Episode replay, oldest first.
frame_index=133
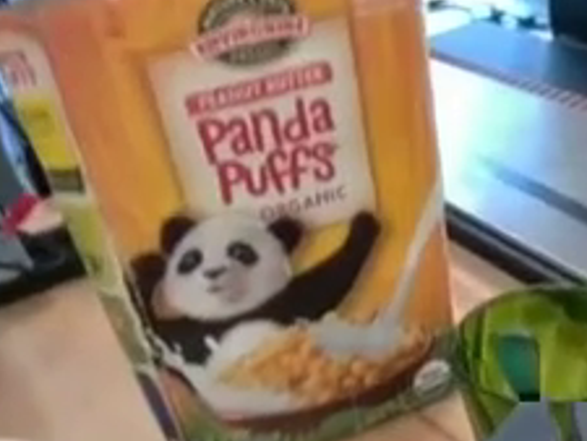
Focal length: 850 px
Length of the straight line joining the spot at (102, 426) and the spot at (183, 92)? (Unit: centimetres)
23.3
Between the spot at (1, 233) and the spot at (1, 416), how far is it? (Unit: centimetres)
19.1
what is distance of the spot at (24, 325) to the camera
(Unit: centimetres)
58.9
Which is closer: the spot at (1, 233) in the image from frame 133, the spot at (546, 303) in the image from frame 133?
spot at (546, 303) in the image from frame 133
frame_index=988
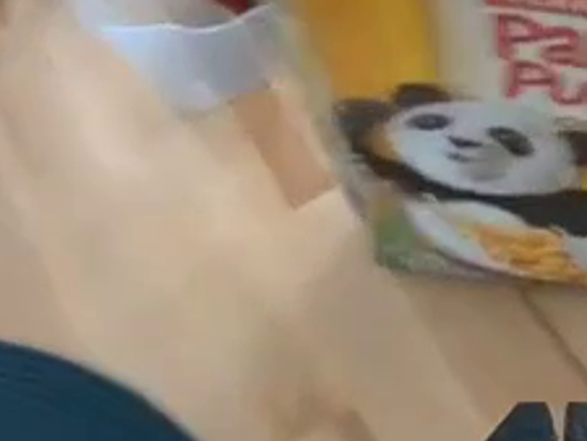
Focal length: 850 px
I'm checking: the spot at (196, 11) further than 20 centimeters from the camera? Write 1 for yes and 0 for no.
1
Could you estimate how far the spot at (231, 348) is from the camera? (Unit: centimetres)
40.1
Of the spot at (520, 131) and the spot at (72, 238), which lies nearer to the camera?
spot at (520, 131)
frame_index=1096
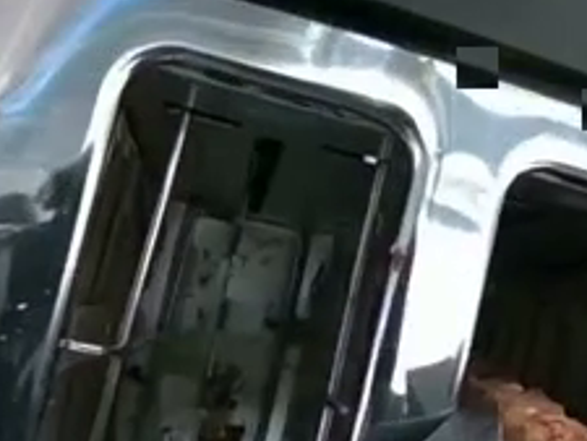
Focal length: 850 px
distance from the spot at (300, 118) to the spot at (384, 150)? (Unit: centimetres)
1.1
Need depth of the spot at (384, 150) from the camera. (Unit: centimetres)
11.2
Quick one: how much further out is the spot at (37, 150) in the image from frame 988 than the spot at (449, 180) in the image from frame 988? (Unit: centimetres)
16.8
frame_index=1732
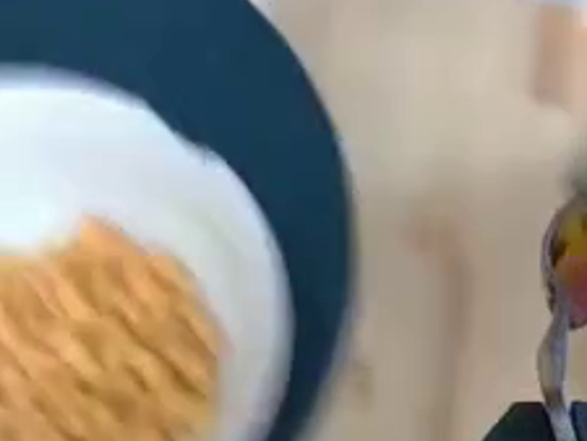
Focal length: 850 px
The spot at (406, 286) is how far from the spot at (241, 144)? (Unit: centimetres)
10.7
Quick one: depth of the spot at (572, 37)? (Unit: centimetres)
47.9
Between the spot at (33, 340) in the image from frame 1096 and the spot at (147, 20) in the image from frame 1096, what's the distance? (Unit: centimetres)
3.9
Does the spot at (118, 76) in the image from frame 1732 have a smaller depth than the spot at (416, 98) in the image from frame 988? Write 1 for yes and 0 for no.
0
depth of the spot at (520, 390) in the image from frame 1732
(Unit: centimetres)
40.4
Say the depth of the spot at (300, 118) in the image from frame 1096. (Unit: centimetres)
11.3
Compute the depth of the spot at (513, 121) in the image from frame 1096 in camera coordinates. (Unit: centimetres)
10.9
